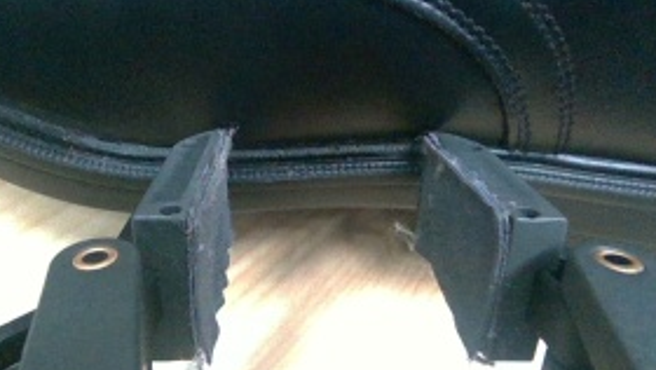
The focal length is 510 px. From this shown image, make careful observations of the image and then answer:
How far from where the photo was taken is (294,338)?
0.14 m

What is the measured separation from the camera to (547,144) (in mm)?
102

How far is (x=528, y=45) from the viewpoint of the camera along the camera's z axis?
91 mm

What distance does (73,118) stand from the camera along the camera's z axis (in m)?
0.10

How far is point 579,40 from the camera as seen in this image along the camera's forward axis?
0.299 feet

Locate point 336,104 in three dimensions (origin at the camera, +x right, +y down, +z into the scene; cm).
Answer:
(0.1, -1.5, 9.6)

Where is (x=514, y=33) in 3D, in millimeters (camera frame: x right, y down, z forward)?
(32, -26, 90)

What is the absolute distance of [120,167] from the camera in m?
0.10

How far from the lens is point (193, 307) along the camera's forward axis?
2.89 inches

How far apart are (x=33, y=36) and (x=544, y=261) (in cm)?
10.4

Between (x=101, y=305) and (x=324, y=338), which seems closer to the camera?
(x=101, y=305)

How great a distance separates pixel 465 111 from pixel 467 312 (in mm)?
36

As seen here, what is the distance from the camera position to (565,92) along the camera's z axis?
9.5cm

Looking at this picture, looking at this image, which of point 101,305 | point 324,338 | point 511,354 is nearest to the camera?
point 101,305

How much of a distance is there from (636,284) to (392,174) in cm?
4.5

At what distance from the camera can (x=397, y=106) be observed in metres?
0.10

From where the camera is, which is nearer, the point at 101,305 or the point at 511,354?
the point at 101,305

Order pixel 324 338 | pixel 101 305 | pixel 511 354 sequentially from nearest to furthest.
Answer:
pixel 101 305 < pixel 511 354 < pixel 324 338

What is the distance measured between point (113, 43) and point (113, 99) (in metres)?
0.01

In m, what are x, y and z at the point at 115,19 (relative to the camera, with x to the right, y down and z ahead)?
(-0.038, -0.029, 0.086)

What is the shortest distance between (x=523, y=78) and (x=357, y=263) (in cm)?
7.9

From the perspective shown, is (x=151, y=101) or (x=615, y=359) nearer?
(x=615, y=359)

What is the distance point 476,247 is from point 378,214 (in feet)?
0.28
